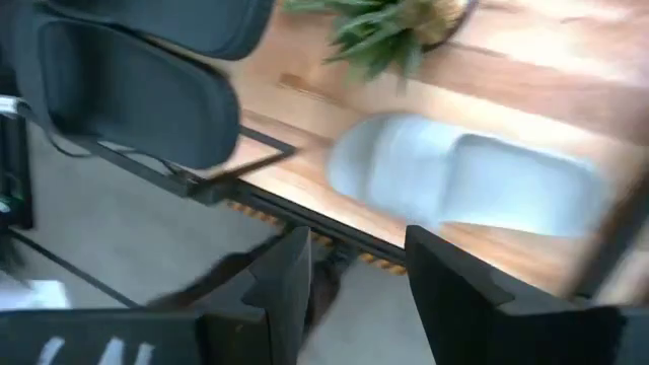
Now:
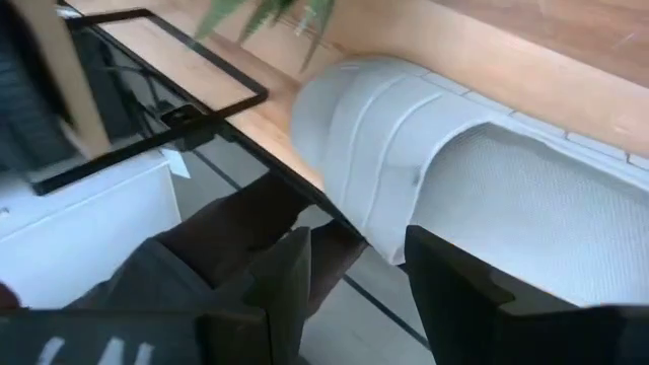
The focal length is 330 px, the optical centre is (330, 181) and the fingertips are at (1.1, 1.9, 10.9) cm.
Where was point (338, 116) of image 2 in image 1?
[378, 146]
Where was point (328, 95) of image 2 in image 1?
[364, 137]
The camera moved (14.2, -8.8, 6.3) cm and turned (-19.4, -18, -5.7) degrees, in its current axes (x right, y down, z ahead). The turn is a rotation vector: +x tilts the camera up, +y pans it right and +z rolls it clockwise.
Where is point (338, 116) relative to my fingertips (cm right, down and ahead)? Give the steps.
Same point in image 1: (378, 146)
Lens distortion: small
With the camera's turn undone = (378, 146) rotated by (19.4, 18, 5.7) degrees = (516, 24)
Shift in x = 516 - 338 = 178 px
Pixels from centre = 516 - 330 = 186 px
Depth = (focal length * move right - pixels from centre * move ahead) / shift = (330 * 14.2 - 186 * 6.3) / 178 = (4686 - 1171.8) / 178 = 3514.2 / 178 = 19.7 cm
Right of the camera = (x - centre x) * depth / focal length = (338 - 330) * 19.7 / 330 = 0.5 cm
Down from the camera = (y - centre y) * depth / focal length = (116 - 181) * 19.7 / 330 = -3.9 cm
From the fingertips = (right, down, depth) - fingertips = (0.5, -3.9, 19.7) - (1.1, 1.9, 10.9) = (-0.6, -5.8, 8.8) cm
Between the fingers? no
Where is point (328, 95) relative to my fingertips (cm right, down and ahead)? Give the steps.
Same point in image 1: (364, 137)
Lens distortion: small
With the camera's turn undone = (364, 137) rotated by (19.4, 18, 5.7) degrees = (500, 12)
Shift in x = 500 - 328 = 172 px
Pixels from centre = 500 - 330 = 170 px
Depth = (focal length * move right - pixels from centre * move ahead) / shift = (330 * 14.2 - 170 * 6.3) / 172 = (4686 - 1071) / 172 = 3615 / 172 = 21.0 cm
Right of the camera = (x - centre x) * depth / focal length = (328 - 330) * 21.0 / 330 = -0.1 cm
Down from the camera = (y - centre y) * depth / focal length = (95 - 181) * 21.0 / 330 = -5.5 cm
From the fingertips = (right, down, depth) - fingertips = (-0.1, -5.5, 21.0) - (1.1, 1.9, 10.9) = (-1.2, -7.4, 10.1) cm
Between the fingers? no
